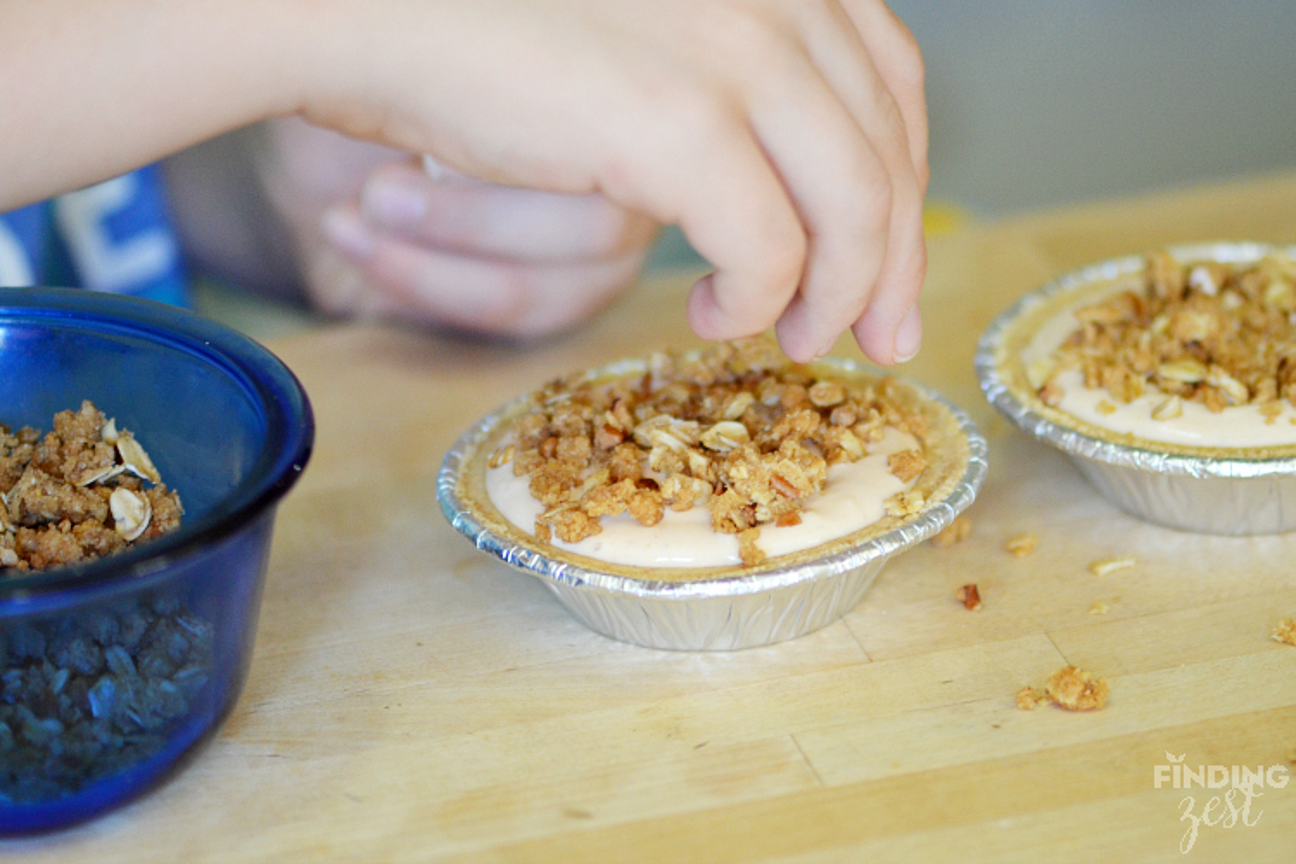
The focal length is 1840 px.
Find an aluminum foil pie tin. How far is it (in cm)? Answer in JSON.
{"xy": [707, 598], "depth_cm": 30.0}
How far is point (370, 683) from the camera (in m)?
0.317
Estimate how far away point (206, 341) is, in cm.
30.3
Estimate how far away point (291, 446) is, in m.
0.276
